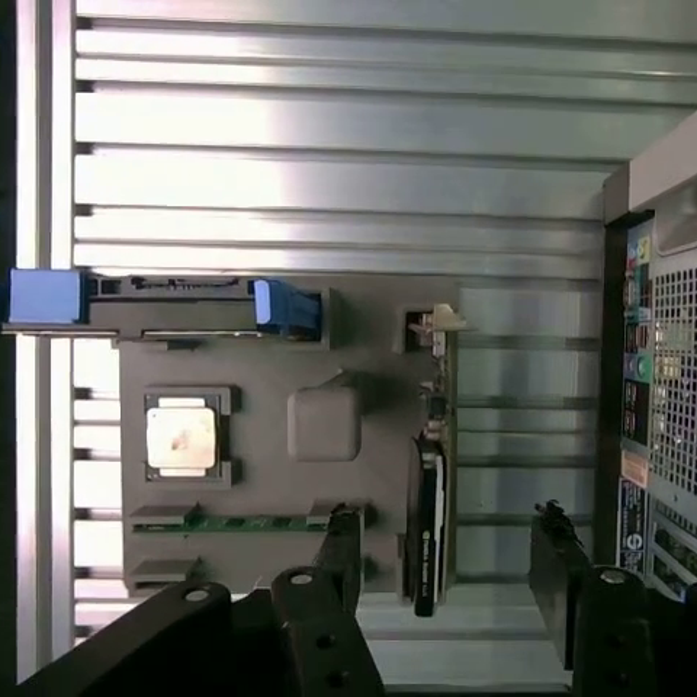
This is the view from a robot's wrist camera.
<question>Give your best guess for how wide the square processor socket @ (179, 429) is. No need to be exact.</question>
<answer>42 mm</answer>
<question>The square processor socket @ (179, 429) — depth? No need to be exact.</question>
<answer>353 mm</answer>
